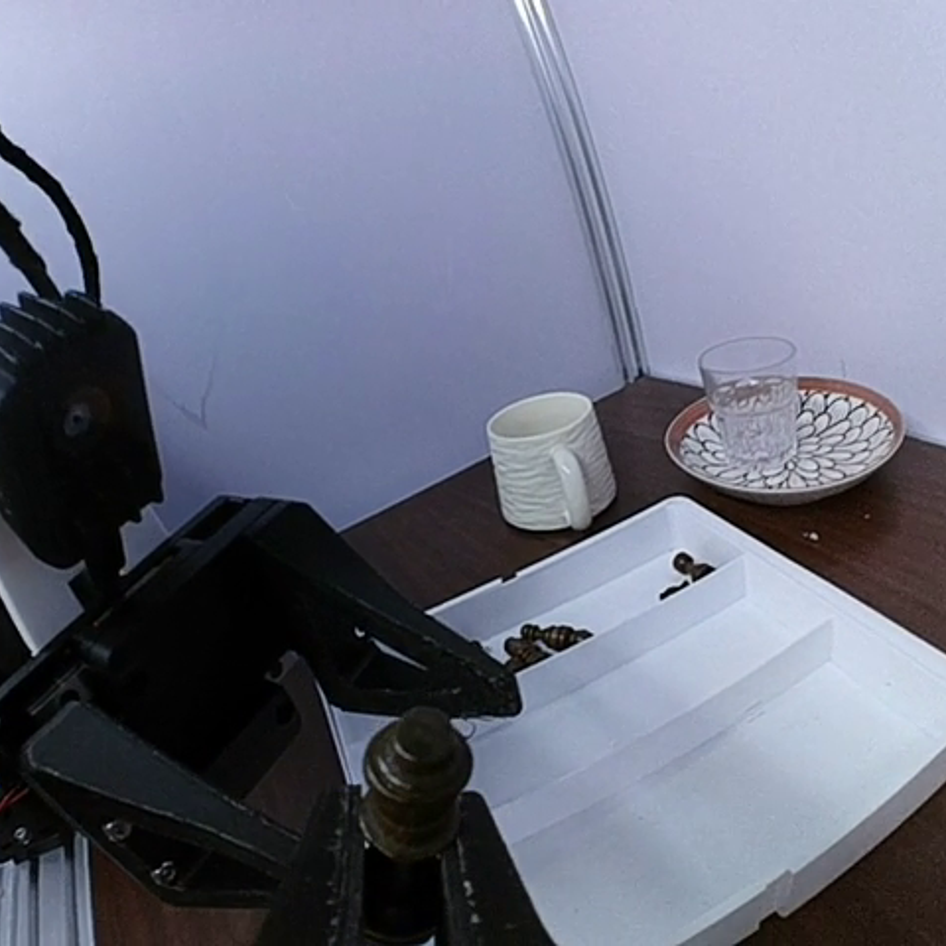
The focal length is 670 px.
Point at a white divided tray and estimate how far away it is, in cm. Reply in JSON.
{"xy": [706, 759], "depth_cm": 28.5}
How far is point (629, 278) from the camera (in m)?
0.768
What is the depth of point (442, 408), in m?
0.744
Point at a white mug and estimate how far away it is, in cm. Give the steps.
Location: (552, 473)
Endpoints: (496, 473), (605, 454)
Size in pixels = √((605 - 496)² + (473 - 454)²) = 111 px
Real size ≈ 9.0 cm
Depth = focal length × real size / size in pixels = 670 × 9.0 / 111 = 54.3 cm
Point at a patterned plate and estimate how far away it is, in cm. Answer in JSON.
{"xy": [850, 428], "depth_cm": 48.0}
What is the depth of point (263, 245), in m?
0.628
